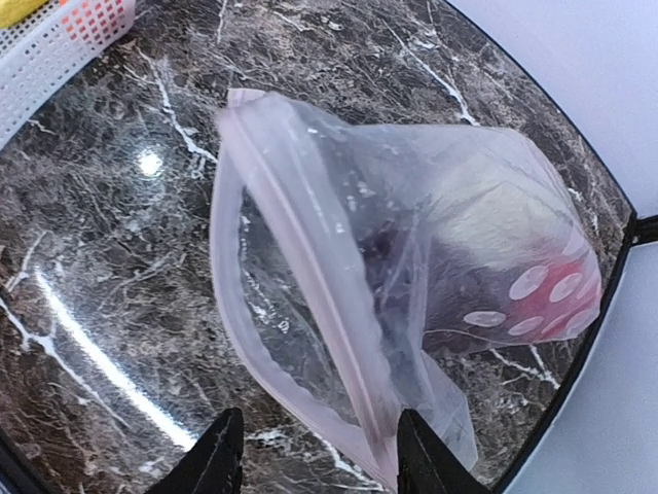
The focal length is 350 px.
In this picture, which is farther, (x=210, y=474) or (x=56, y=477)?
(x=56, y=477)

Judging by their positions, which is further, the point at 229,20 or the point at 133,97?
the point at 229,20

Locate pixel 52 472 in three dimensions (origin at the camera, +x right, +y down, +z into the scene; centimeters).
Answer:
(-24.3, 20.5, 21.1)

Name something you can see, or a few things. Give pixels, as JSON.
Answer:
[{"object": "zip-top bag", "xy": [411, 206]}, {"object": "cauliflower", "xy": [494, 211]}, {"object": "red pepper", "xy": [560, 293]}, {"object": "zipper", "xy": [309, 258]}]

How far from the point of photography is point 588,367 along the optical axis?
0.360 metres

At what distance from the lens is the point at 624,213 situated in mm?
368

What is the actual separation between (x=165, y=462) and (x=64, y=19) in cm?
37.2

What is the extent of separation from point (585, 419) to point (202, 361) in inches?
17.11

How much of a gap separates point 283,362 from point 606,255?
1.345 ft

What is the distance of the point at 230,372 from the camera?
0.259 metres

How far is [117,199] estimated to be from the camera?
265mm

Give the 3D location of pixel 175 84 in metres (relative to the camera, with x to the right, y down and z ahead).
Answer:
(-0.136, -0.153, 0.290)

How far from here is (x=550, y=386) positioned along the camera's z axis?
0.998 feet

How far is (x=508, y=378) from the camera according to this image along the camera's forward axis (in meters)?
0.297

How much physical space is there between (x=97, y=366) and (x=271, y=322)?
15.4cm

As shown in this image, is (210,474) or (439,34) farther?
(439,34)

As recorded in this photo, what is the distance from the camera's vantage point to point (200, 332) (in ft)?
0.854

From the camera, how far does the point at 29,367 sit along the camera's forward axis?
0.740 feet
